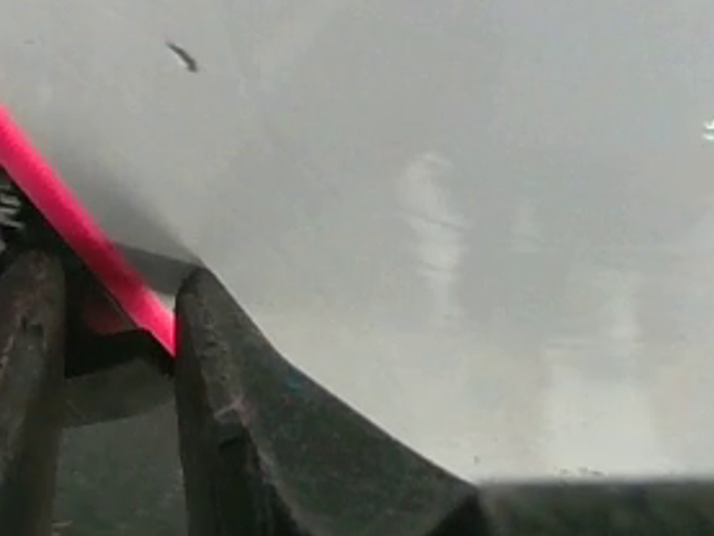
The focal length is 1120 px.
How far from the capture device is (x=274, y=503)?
0.073 metres

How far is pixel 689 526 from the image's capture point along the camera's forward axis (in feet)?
0.118

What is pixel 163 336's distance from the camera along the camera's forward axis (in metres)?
0.192

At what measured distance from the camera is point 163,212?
0.174m

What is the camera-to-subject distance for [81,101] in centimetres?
15.7

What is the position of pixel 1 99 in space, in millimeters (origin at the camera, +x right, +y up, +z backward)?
(-50, 24, -150)

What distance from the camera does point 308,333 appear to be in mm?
203

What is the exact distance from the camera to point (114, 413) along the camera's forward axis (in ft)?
0.644

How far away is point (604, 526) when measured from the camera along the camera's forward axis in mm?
35

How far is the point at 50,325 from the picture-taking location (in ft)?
0.456
